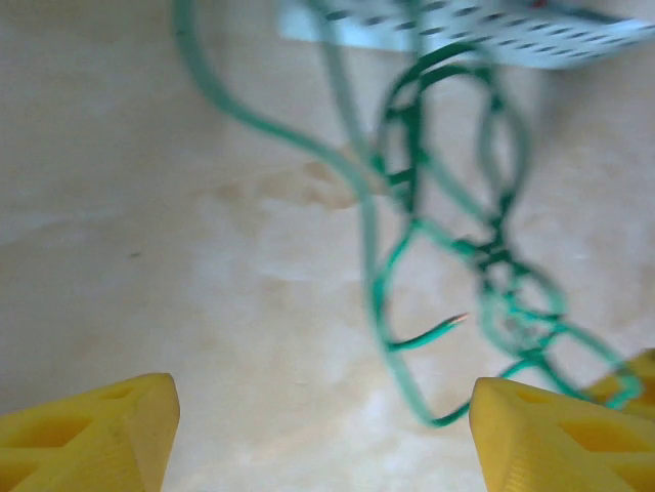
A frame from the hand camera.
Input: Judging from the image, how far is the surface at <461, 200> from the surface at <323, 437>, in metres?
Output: I'd say 0.122 m.
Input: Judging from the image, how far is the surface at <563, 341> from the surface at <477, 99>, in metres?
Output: I'd say 0.143 m.
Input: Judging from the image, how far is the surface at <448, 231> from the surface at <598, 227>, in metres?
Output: I'd say 0.128 m.
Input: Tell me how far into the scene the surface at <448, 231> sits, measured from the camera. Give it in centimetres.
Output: Depth: 18.8 cm.
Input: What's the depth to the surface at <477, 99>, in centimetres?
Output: It's 20.0 cm away.
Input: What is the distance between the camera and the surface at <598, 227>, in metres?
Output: Looks like 0.248 m.
